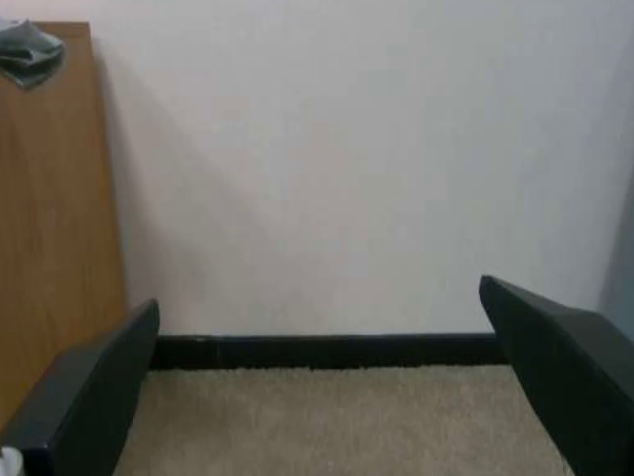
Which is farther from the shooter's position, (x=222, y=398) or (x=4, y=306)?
(x=222, y=398)

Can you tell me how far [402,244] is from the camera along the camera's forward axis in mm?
680

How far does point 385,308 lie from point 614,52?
0.444 m

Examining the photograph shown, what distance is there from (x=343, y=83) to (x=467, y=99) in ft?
0.620

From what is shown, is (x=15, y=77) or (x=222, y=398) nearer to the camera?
(x=15, y=77)

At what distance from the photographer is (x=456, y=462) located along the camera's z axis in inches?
23.25

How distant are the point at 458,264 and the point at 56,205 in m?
0.606

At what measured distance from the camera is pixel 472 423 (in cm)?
65.3

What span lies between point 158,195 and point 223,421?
29.1 centimetres

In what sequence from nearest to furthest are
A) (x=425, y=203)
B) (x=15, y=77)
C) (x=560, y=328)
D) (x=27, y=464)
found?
(x=27, y=464), (x=560, y=328), (x=15, y=77), (x=425, y=203)

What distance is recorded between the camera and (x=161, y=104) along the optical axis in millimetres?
585

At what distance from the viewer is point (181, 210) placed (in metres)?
0.632

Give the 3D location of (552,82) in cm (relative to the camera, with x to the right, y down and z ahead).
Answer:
(35.0, -17.4, 62.3)

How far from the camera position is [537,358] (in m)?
0.101

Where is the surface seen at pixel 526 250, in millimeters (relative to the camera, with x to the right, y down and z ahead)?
(355, 17, 701)

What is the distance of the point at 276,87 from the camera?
59.3cm

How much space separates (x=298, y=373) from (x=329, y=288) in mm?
132

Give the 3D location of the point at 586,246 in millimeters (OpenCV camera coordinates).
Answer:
(460, 12, 707)

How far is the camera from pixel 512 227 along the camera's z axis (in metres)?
0.687

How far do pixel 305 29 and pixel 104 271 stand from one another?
0.399m

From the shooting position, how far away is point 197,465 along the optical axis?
0.551 metres

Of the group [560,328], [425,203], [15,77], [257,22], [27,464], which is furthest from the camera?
[425,203]

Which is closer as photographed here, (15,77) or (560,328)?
(560,328)
